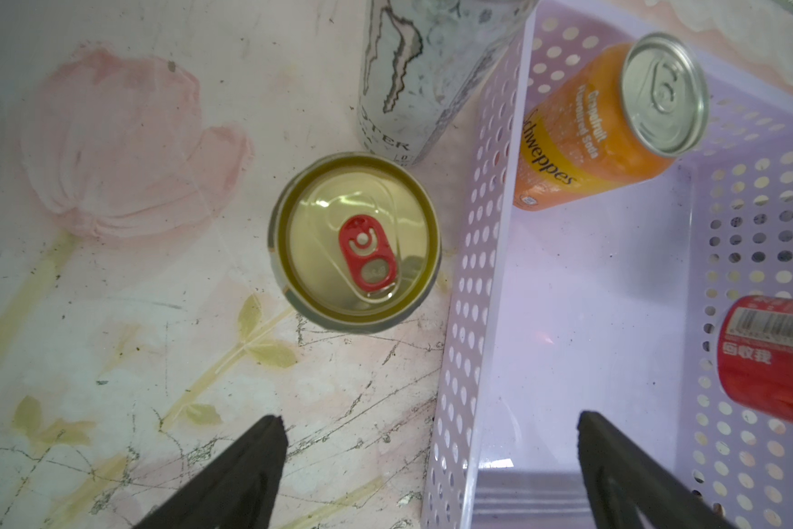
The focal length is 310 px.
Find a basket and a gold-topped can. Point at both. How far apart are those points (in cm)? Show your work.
Basket: at (598, 286), depth ≈ 26.6 cm
Gold-topped can: at (352, 241), depth ≈ 10.3 cm
Difference across the image ≈ 17.4 cm
Depth difference = 26.6 - 10.3 = 16.3 cm
Distance = √(difference across the image² + depth difference²) = √(17.4² + 16.3²) = 23.8 cm
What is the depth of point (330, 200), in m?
0.102
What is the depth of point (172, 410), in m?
0.181
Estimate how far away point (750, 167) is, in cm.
26.2
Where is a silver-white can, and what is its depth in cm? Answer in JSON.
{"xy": [437, 36], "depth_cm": 9.8}
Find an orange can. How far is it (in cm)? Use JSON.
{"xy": [607, 133], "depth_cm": 14.3}
